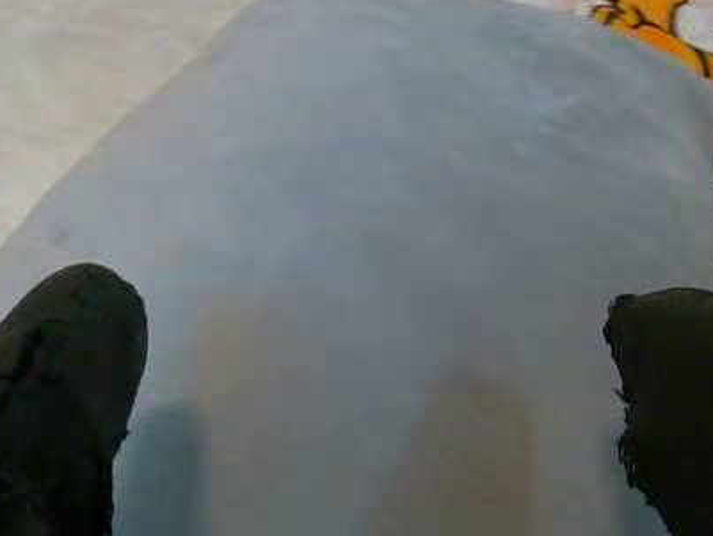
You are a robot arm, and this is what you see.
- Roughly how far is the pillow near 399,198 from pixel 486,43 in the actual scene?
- Roughly 99 mm.
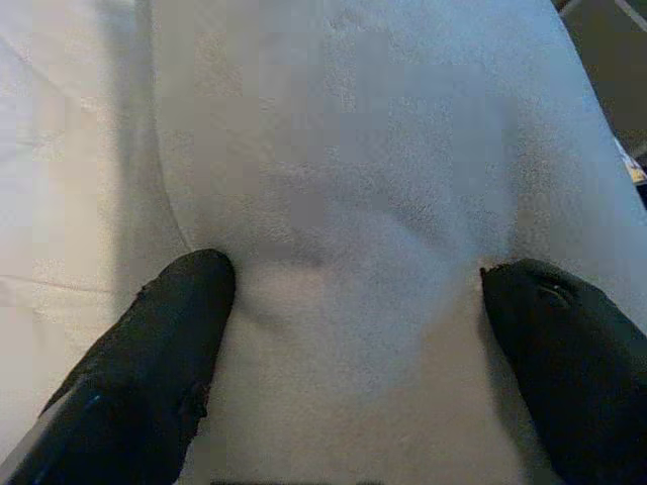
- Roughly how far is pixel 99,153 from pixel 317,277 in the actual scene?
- Roughly 150 mm.
